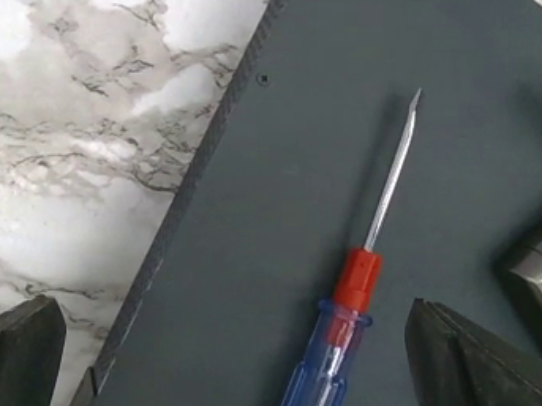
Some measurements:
do i go right to grab the blue-handled screwdriver near (x=327, y=379)? -> yes
How far does the blue-handled screwdriver near (x=327, y=379) lie from the point of view of this shot? -> 25.3 centimetres
